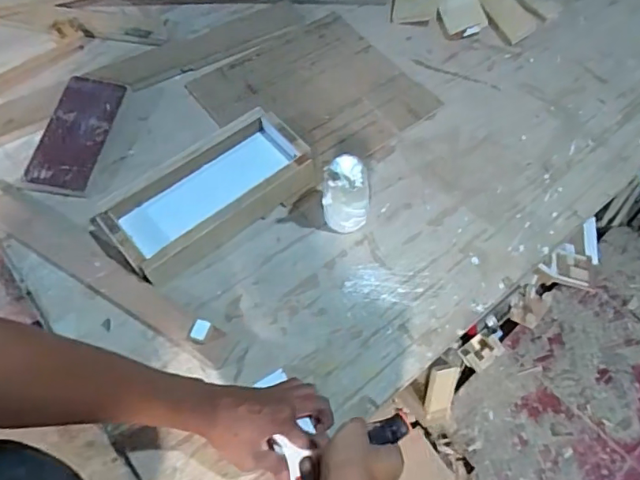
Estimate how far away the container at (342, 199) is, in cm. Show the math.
Endpoints: (345, 154), (345, 234)
True size ≈ 10.9 cm
Apparent size = 234 − 154 = 80 px
Focal length ≈ 510 px
Distance from the camera = focal length × true size ÷ apparent size = 510 × 10.9 ÷ 80 = 69.5 cm
